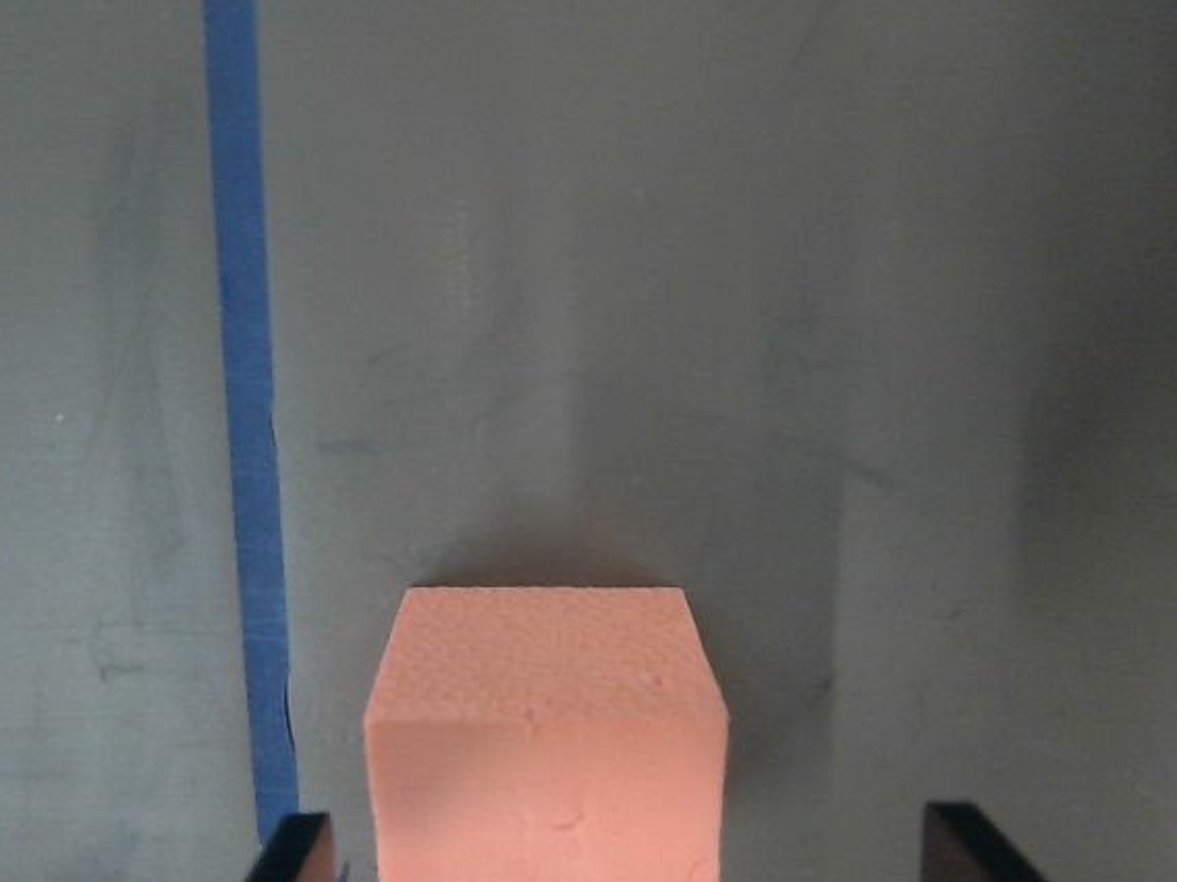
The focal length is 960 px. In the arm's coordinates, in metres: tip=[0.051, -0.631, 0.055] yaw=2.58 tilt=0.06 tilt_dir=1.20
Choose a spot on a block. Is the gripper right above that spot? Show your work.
Block: at (549, 781)
Going straight down, the gripper lands at: (622, 830)
Gap right in the picture ≈ -0.012 m
Gap up in the picture ≈ 0.011 m
Picture right, in the arm's axes = (cos(yaw), sin(yaw)) = (cos(2.58), sin(2.58)) = (-0.846, 0.533)
Picture up, in the arm's axes = (-sin(yaw), cos(yaw)) = (-0.533, -0.846)
Move = gap right × picture right + gap up × picture up = -0.012 × (-0.846, 0.533) + 0.011 × (-0.533, -0.846) = (0.004, -0.016) m
Goal = tip + move = (0.051, -0.631) + (0.004, -0.016) = (0.055, -0.647) m
Distance to move = √(0.004² + (-0.016)²) = 0.016 m
Lined up (within 0.02 m)? 0.016 < 0.02, so yes
